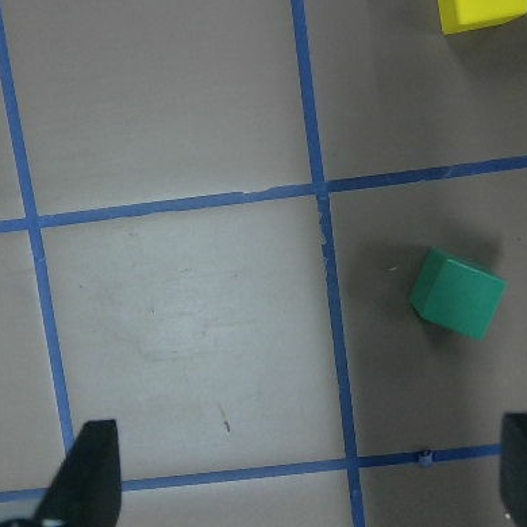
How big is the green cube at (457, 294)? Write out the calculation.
Real span ≈ 6.1 cm
Edge pixels: (418, 278), (495, 311)
Apparent span = √((495 − 418)² + (311 − 278)²) = 84 px
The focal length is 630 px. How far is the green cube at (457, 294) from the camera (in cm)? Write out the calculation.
Distance = focal length × real span / apparent span = 630 × 6.1 / 84 = 45.8 cm
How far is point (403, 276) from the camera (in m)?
0.517
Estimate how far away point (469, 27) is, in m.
0.473
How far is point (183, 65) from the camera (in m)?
0.502
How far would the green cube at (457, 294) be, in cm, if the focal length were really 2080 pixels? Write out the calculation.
Distance = focal length × real span / apparent span = 2080 × 6.1 / 84 = 151.0 cm
